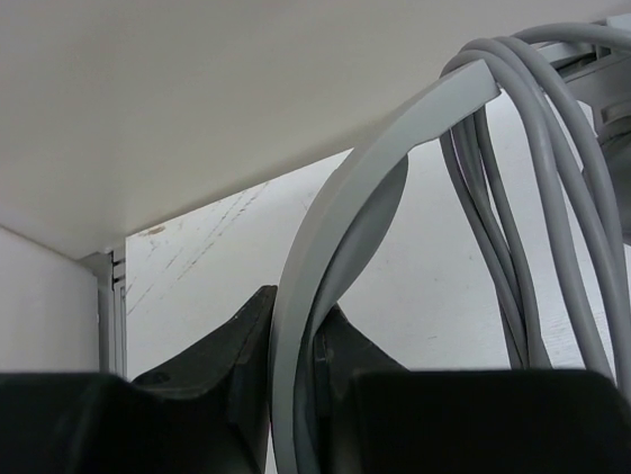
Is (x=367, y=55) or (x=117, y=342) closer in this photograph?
(x=367, y=55)

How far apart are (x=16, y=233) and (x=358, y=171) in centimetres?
67.2

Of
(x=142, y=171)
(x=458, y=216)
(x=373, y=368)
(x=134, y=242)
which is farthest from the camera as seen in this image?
(x=134, y=242)

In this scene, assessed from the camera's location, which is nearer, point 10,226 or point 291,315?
point 291,315

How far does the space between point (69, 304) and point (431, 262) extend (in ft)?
1.763

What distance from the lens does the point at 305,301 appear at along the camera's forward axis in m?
0.098

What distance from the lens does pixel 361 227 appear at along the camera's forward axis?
0.102 metres

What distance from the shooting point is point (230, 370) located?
7.6 centimetres

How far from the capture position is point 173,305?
594 mm

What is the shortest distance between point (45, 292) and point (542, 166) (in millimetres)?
698

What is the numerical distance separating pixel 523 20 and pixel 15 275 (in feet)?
2.344

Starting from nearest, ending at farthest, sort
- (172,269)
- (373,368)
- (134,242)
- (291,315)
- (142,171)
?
(373,368) < (291,315) < (142,171) < (172,269) < (134,242)

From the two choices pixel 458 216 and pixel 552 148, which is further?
pixel 458 216

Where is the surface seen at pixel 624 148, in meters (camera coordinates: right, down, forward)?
(0.089, -0.026, 0.125)

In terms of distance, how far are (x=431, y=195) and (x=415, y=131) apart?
445mm

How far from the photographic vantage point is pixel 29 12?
375 millimetres

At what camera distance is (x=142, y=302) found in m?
0.615

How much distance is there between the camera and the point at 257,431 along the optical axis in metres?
0.088

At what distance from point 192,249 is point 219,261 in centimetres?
5.2

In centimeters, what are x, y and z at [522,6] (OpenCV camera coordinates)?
(22.5, -25.0, 47.8)

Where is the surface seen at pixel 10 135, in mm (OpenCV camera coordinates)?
(-330, -109, 476)

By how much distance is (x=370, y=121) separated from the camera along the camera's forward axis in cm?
57.8

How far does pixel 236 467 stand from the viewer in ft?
0.221
